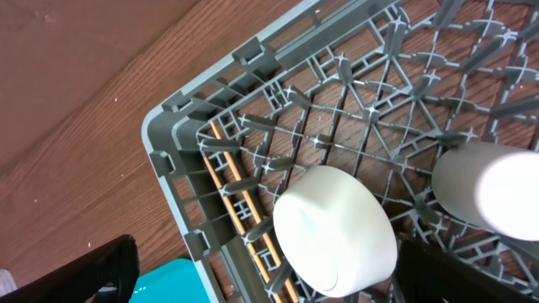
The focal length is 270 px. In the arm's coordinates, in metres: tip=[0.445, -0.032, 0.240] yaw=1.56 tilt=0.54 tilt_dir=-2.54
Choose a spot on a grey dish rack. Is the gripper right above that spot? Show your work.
Grey dish rack: at (275, 113)
Going straight down, the gripper lands at: (320, 195)
Error right in the picture: about -0.070 m
Error up in the picture: about 0.081 m
Picture right, in the arm's axes = (cos(yaw), sin(yaw)) = (cos(1.56), sin(1.56)) = (0.011, 1.000)
Picture up, in the arm's axes = (-sin(yaw), cos(yaw)) = (-1.000, 0.011)
Move = error right * picture right + error up * picture up = -0.070 * (0.011, 1.000) + 0.081 * (-1.000, 0.011) = (-0.082, -0.069) m
Target = tip + move = (0.445, -0.032) + (-0.082, -0.069) = (0.363, -0.101) m
Length of the move = sqrt((-0.082)^2 + (-0.069)^2) = 0.107 m
Lined up (within 0.02 m)? 0.107 >= 0.02, so no
